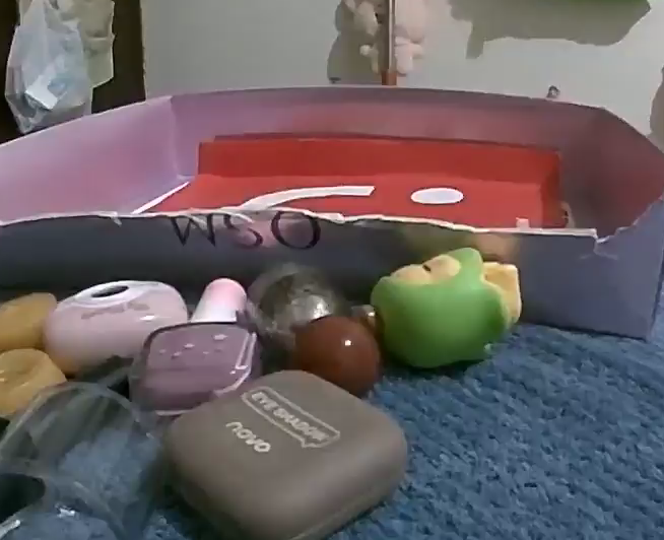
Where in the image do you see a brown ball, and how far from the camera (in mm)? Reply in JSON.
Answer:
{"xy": [338, 355], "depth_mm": 173}

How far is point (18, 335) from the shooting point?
0.674 ft

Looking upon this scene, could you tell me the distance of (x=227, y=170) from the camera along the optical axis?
46.2cm

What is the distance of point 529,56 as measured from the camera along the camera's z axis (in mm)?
1422

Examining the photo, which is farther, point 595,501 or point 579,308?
point 579,308

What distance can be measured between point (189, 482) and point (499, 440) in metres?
0.08

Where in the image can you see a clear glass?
(54, 490)

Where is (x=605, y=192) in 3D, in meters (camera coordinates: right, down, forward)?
(0.153, -0.052, 0.333)

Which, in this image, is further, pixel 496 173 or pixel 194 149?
pixel 194 149

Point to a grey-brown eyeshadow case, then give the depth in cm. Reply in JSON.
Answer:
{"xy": [287, 475], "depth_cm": 12.4}

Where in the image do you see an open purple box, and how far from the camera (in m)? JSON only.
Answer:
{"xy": [648, 257], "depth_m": 0.205}

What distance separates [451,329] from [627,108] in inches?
57.39

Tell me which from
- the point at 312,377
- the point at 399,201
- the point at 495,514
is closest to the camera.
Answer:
the point at 495,514

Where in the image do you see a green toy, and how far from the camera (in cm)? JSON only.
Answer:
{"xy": [440, 308], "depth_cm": 18.5}

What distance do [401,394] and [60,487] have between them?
0.338 ft

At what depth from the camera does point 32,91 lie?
3.582 feet

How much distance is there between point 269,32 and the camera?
5.099 feet

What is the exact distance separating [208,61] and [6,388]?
62.73 inches

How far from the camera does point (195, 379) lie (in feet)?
0.55

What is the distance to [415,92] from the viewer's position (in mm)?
420

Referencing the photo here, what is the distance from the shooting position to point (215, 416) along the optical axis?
0.14 m

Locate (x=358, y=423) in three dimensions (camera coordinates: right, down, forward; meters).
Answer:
(0.006, 0.035, 0.139)
